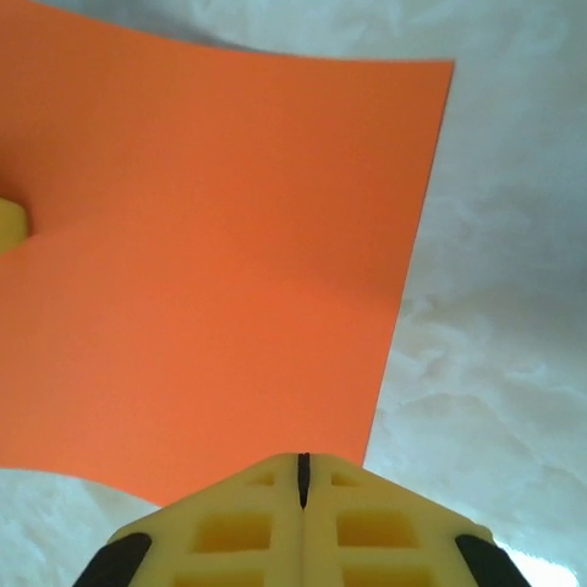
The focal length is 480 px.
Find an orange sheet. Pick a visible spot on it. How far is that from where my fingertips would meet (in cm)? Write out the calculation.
Where the fingertips would meet: pixel (305, 480), depth ≈ 9.3 cm
Orange sheet: pixel (188, 324), depth ≈ 20.1 cm
Forward = object depth − fingertip depth = 20.1 − 9.3 = 10.8 cm
Right of the fingertips ≈ -4.8 cm
Down from the fingertips ≈ -2.5 cm
Total distance = √(forward² + right² + down²) = √(10.8² + (-4.8)² + (-2.5)²) = 12.1 cm
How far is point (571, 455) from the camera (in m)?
0.14
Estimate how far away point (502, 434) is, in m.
0.15
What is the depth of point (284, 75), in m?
0.18
